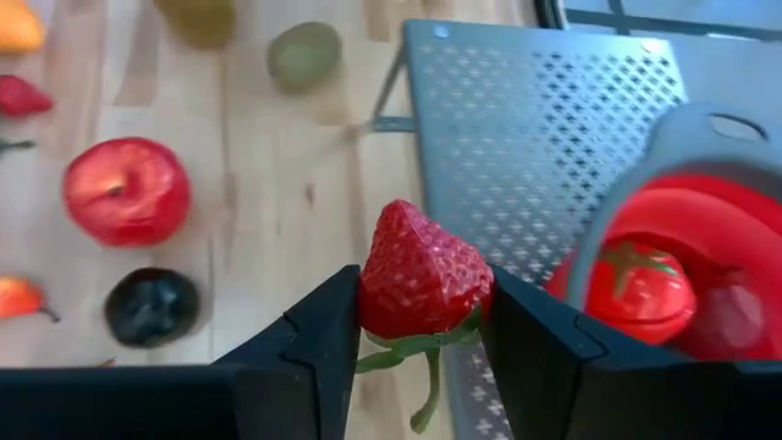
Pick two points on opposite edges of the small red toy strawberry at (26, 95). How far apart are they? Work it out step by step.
Real size ≈ 2.6 cm
Opposite edges: (26, 81), (26, 115)
Size in the image = 115 - 81 = 34 px
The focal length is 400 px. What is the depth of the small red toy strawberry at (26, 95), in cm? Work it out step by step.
Distance from the camera = focal length × real size / size in the image = 400 × 2.6 / 34 = 30.6 cm
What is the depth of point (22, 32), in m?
0.303
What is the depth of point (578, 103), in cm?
26.9
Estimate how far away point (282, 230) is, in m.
0.339
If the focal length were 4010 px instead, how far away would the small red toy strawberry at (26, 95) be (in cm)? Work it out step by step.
Distance from the camera = focal length × real size / size in the image = 4010 × 2.6 / 34 = 306.6 cm
